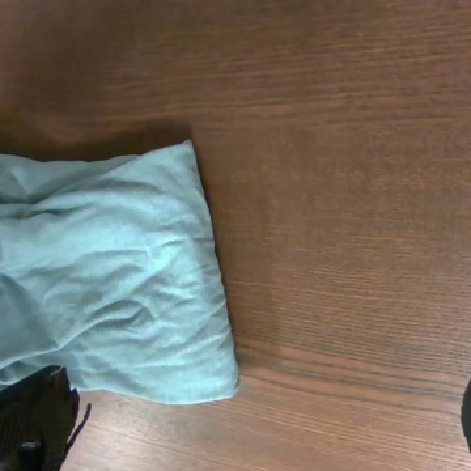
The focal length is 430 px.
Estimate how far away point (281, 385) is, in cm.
28.4
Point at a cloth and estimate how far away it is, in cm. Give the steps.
Pixel: (72, 241)
Edge pixels: (80, 161), (80, 387)
Size in pixels = 387 − 161 = 226 px
Physical size ≈ 15.6 cm
Distance = focal length × physical size ÷ size in pixels = 430 × 15.6 ÷ 226 = 29.7 cm
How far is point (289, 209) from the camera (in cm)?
26.4
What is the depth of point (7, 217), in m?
0.30
